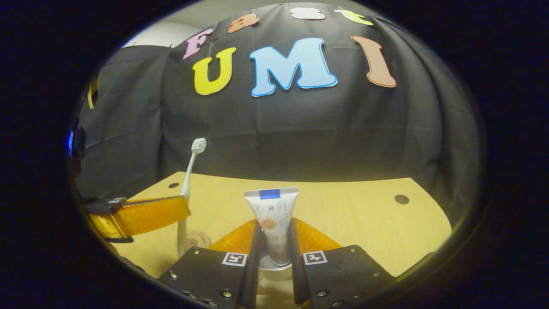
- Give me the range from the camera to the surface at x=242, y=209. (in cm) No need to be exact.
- Estimated at 34 cm.
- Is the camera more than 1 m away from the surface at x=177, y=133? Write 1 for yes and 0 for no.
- 0
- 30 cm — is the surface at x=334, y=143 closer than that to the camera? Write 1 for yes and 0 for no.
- 0
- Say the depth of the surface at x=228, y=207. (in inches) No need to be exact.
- About 14 in.
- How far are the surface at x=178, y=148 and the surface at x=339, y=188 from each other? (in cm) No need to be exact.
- 91 cm
